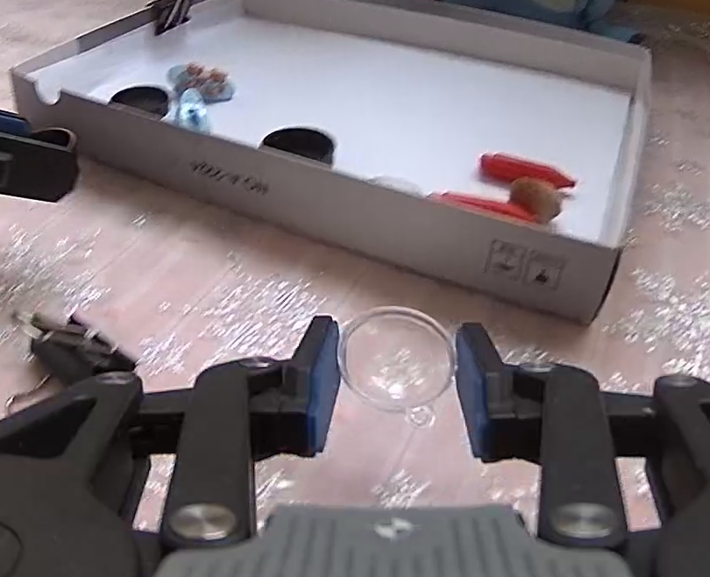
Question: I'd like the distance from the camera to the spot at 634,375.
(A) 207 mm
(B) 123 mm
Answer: A

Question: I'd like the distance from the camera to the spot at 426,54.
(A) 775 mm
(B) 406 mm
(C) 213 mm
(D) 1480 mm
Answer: B

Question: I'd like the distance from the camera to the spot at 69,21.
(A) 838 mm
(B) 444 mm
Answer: B

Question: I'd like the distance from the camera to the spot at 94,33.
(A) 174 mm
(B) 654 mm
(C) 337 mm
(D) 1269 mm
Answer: C

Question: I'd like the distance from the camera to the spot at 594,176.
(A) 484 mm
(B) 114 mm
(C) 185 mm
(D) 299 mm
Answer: D

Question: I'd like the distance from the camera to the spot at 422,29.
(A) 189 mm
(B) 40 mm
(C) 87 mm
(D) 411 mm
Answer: D

